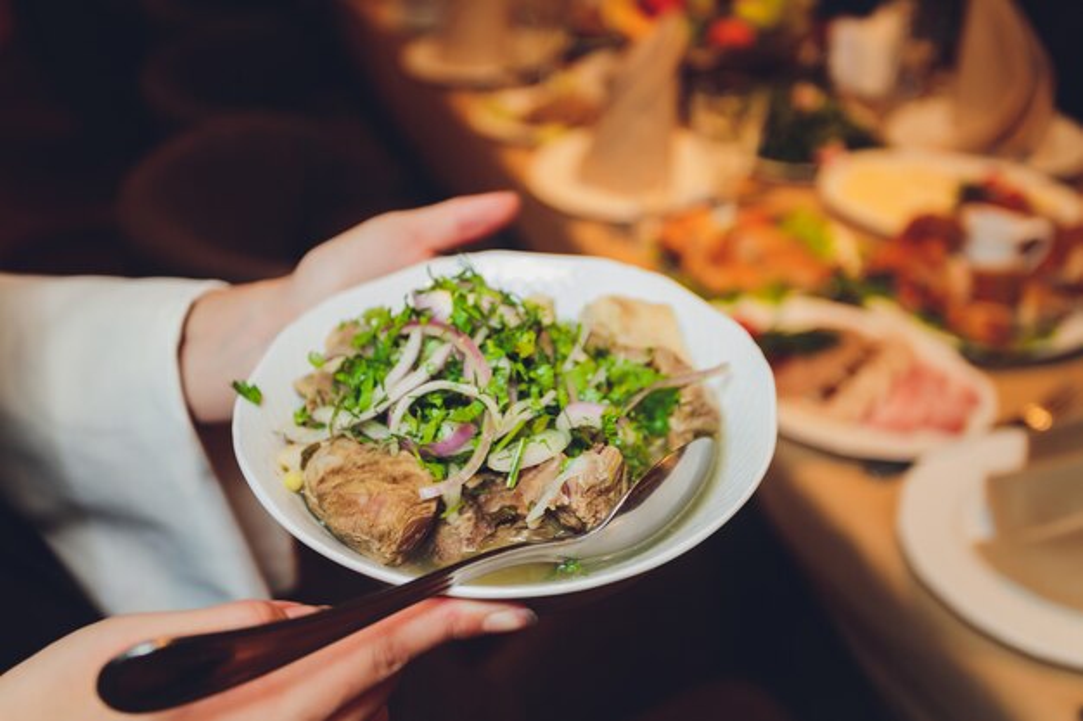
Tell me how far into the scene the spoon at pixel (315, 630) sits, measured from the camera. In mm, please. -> 419 mm
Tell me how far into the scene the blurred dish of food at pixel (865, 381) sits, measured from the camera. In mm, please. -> 707 mm
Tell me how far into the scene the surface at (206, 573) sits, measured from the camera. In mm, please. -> 623 mm
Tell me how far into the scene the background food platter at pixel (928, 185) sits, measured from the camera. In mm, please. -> 963 mm
